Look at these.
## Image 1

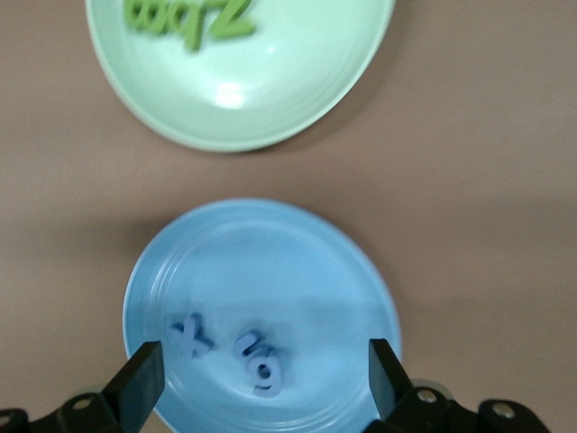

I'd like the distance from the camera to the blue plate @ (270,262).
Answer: 253 mm
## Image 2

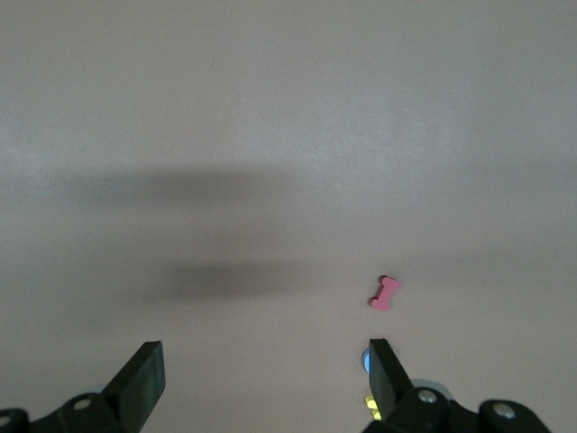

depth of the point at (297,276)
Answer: 322 mm
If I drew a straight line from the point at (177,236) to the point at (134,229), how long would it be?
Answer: 38 mm
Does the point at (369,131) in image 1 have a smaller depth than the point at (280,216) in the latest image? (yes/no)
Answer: Yes
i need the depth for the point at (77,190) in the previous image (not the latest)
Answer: 279 mm
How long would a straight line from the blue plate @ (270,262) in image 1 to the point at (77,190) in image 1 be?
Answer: 169 mm
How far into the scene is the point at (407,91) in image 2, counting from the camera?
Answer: 302 mm
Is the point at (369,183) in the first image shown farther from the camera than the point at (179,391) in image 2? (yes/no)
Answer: No
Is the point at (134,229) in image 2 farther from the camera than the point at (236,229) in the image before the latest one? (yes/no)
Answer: Yes
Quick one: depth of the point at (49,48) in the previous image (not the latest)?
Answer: 267 mm
